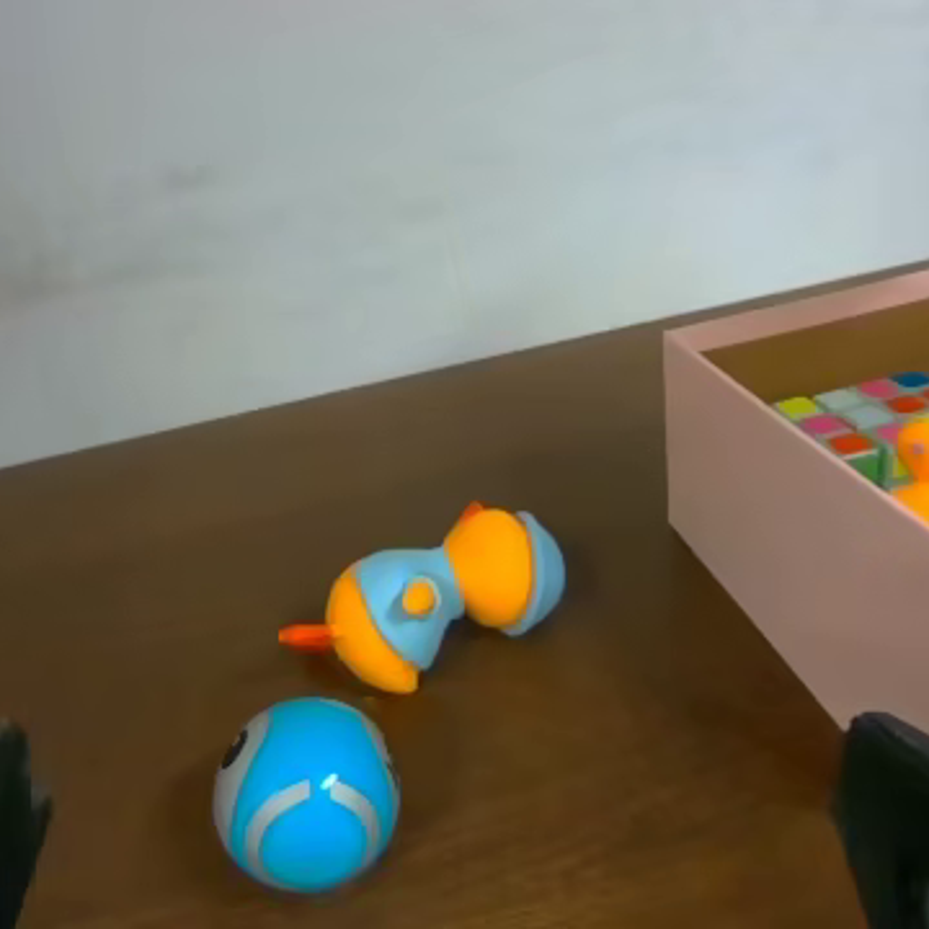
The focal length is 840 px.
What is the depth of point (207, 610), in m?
0.422
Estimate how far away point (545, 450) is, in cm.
50.7
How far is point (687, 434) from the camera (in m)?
0.372
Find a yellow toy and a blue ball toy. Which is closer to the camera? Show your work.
Yellow toy: at (486, 579), depth ≈ 34.6 cm
Blue ball toy: at (303, 783), depth ≈ 24.9 cm
Depths: 24.9 < 34.6
Closer to the camera: blue ball toy
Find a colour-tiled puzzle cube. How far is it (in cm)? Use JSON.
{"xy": [860, 414], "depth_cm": 36.8}
